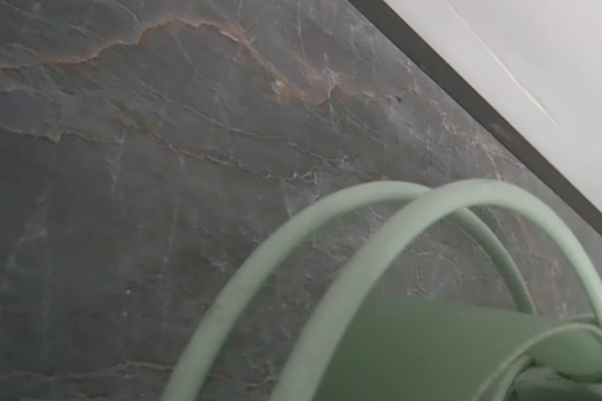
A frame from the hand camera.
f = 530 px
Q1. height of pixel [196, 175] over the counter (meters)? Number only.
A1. 0.000

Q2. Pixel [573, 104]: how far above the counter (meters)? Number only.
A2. 0.022

